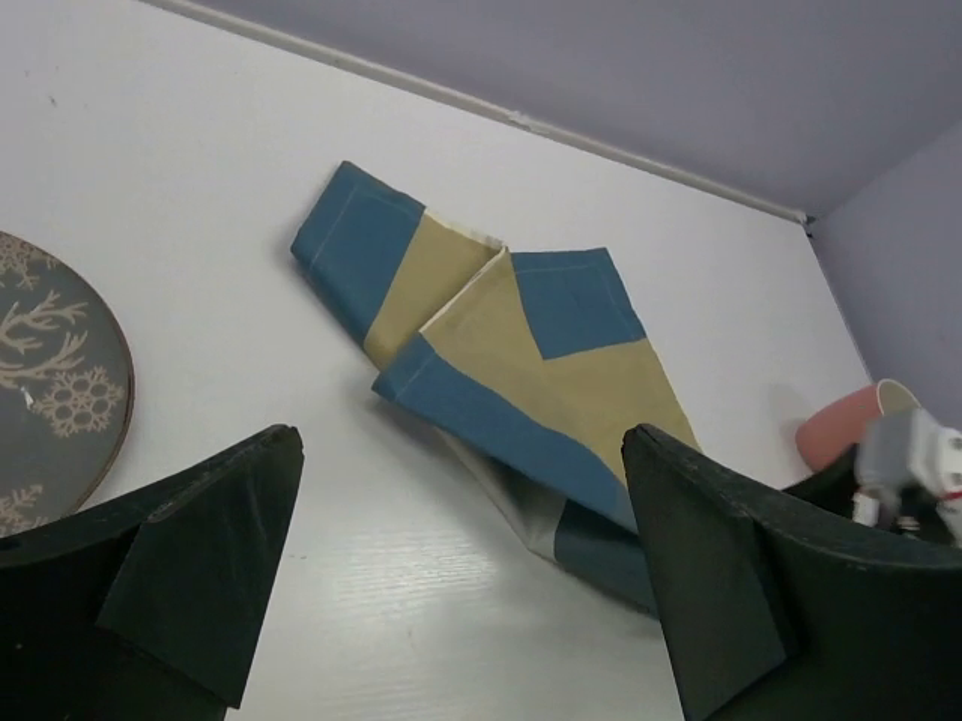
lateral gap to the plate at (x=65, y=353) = 23.6 centimeters left.
